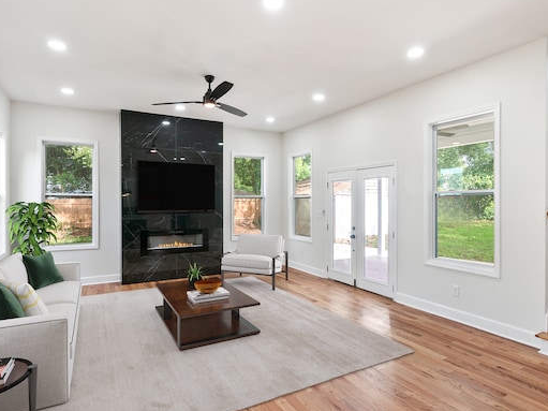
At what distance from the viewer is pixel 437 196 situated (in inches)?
172

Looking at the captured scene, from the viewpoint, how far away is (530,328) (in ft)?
11.1

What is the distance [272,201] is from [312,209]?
43.6 inches

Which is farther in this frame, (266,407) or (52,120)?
(52,120)

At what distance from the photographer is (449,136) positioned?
4251 mm

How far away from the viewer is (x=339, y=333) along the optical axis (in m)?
3.58

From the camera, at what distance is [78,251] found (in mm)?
5470

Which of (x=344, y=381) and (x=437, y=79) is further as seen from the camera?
(x=437, y=79)

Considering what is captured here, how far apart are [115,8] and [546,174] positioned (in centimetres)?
417

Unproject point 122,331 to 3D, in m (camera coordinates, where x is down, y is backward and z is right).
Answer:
(1.36, -3.55, -1.65)

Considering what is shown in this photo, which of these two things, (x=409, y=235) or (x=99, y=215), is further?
(x=99, y=215)

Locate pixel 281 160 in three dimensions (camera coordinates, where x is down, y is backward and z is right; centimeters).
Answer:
(-102, -752, 16)

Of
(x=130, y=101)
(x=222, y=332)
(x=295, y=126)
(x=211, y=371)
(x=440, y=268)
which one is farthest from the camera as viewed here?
(x=295, y=126)

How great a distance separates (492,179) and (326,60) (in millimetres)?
2264

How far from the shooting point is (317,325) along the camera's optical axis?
3.79m

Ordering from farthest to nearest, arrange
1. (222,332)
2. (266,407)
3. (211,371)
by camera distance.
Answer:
(222,332) → (211,371) → (266,407)

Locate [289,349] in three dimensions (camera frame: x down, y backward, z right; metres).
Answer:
(1.36, -3.17, 0.14)

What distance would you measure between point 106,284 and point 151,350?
298cm

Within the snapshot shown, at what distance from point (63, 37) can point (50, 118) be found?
2.67 m

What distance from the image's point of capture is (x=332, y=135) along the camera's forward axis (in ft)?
19.8

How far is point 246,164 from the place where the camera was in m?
7.19

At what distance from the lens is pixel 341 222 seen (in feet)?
19.4

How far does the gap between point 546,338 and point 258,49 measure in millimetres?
3905
